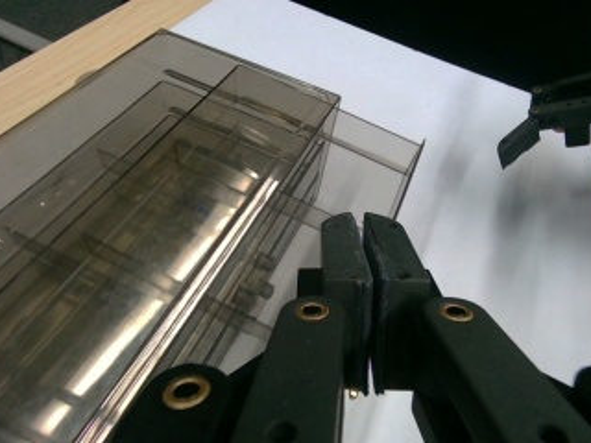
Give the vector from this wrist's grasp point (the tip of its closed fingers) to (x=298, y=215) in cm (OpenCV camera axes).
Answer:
(-1.5, -1.1, 13.4)

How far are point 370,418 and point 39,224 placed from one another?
0.23 m

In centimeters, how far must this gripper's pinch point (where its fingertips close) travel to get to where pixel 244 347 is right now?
17.2

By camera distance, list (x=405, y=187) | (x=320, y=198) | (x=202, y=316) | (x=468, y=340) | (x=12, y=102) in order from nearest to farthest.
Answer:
(x=468, y=340) < (x=202, y=316) < (x=405, y=187) < (x=320, y=198) < (x=12, y=102)

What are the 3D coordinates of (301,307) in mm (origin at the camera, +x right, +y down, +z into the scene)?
(1, 16, 73)

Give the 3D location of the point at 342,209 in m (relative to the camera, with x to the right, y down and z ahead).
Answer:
(0.040, -0.010, 0.335)

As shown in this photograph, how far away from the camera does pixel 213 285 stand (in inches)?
6.90

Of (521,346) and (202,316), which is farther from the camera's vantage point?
(521,346)

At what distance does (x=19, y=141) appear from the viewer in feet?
0.69

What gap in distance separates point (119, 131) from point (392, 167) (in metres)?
0.18

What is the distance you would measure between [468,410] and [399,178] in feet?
0.73

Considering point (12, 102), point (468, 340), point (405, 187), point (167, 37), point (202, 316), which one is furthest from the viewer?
point (12, 102)

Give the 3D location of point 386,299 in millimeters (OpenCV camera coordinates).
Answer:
(18, 16, 78)

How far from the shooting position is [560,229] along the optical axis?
35.1cm

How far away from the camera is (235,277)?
198 millimetres

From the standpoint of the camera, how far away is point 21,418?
0.449 feet

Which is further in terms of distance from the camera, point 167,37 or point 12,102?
point 12,102

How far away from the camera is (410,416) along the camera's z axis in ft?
0.81

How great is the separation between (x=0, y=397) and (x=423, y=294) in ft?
0.48

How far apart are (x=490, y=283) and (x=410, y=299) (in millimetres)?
269

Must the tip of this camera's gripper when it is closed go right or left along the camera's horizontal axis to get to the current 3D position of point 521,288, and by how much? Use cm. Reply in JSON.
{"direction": "right", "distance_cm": 16.5}

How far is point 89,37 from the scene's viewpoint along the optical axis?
44.1 cm

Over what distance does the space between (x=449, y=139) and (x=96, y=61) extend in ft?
1.21

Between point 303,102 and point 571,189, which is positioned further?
point 571,189

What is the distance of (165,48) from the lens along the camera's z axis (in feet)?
0.91

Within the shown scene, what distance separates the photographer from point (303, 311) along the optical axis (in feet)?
0.24

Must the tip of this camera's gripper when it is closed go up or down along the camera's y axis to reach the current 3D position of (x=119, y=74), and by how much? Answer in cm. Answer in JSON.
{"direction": "up", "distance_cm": 9.9}
